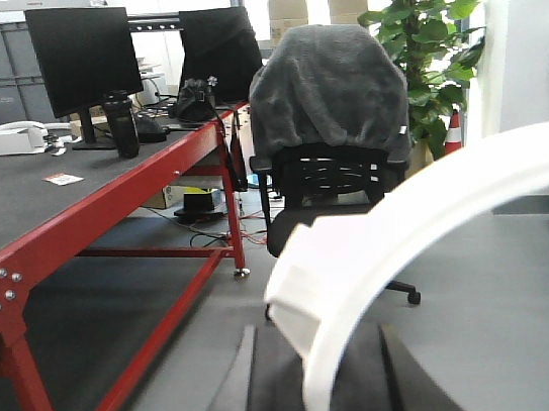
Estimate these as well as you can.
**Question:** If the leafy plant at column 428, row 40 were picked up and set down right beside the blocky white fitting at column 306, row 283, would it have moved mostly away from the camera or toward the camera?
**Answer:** toward the camera

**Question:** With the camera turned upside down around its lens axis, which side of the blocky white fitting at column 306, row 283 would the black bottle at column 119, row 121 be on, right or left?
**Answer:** right

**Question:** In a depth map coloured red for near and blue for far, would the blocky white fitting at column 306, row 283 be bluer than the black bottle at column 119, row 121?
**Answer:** no

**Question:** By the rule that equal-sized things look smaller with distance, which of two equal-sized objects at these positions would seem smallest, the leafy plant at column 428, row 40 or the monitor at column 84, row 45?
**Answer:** the leafy plant

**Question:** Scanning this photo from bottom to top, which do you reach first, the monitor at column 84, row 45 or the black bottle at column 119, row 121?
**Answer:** the black bottle

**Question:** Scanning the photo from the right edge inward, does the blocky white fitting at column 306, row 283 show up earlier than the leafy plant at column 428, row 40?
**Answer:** no

